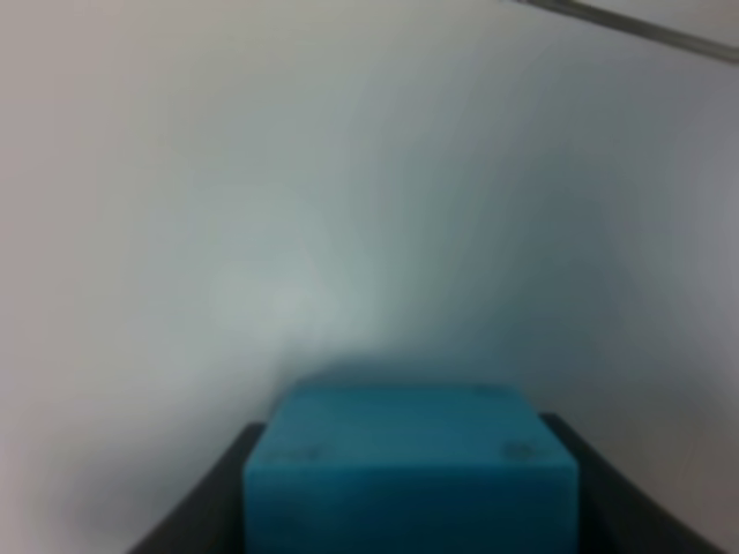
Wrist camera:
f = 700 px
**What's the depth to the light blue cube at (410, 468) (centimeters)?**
10.2 centimeters

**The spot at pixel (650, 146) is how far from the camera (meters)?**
0.122 meters

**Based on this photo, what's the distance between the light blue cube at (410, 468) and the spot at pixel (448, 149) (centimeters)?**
5.6 centimeters

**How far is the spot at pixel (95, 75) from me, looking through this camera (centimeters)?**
12.9 centimeters

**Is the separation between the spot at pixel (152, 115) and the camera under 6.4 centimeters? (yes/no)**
no

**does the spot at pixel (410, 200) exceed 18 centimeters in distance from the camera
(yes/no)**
no

